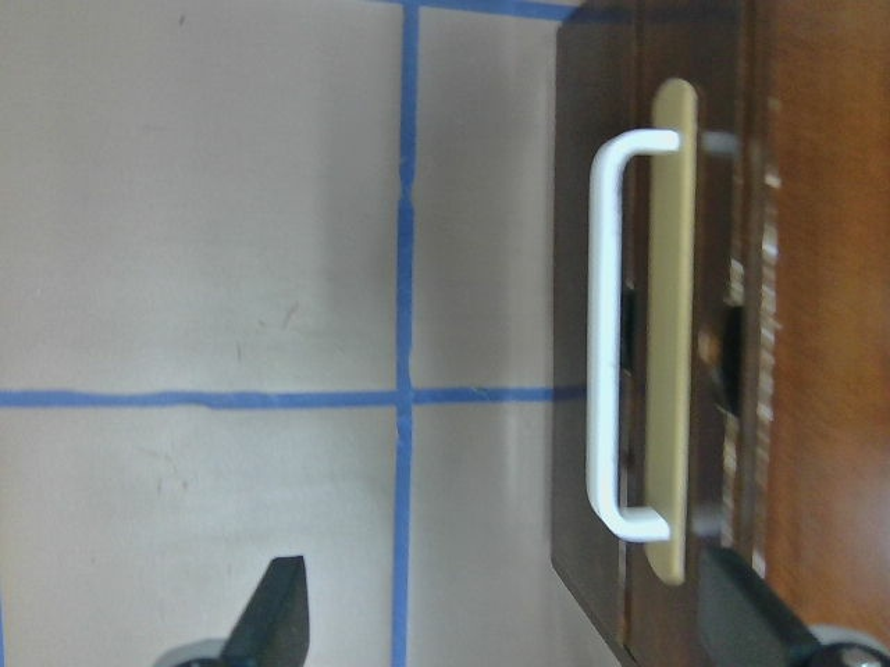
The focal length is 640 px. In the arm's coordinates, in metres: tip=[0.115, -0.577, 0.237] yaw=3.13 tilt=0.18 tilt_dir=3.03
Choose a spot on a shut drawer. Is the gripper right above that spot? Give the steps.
Shut drawer: at (573, 277)
Going straight down, the gripper lands at: (397, 380)
Offset right in the image ~ 0.102 m
Offset up in the image ~ 0.063 m
Image right, in the arm's axes = (cos(yaw), sin(yaw)) = (cos(3.13), sin(3.13)) = (-1.000, 0.012)
Image up, in the arm's axes = (-sin(yaw), cos(yaw)) = (-0.012, -1.000)
Move = offset right * image right + offset up * image up = 0.102 * (-1.000, 0.012) + 0.063 * (-0.012, -1.000) = (-0.103, -0.062) m
New position = tip + move = (0.115, -0.577) + (-0.103, -0.062) = (0.012, -0.639) m
Distance to move = sqrt((-0.103)**2 + (-0.062)**2) = 0.120 m
Lined up (within 0.02 m)? 0.120 >= 0.02, so no
